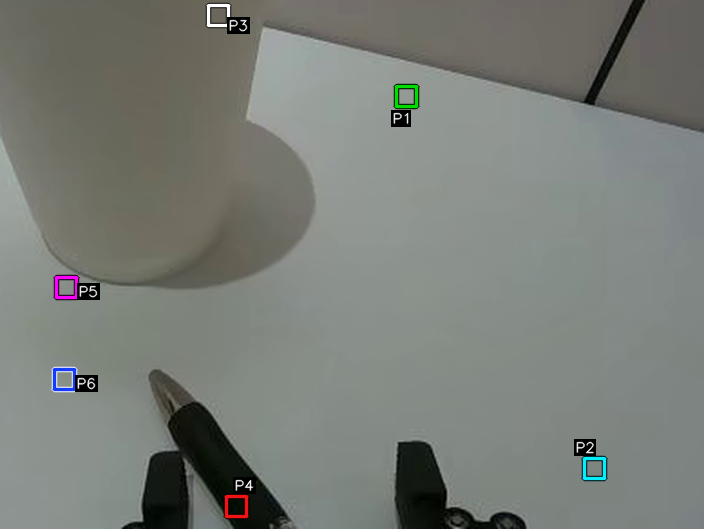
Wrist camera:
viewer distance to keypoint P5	8.9 inches
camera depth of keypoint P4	6.8 inches
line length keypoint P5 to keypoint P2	6.8 inches
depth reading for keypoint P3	6.6 inches
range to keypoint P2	8.5 inches
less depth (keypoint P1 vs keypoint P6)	keypoint P6
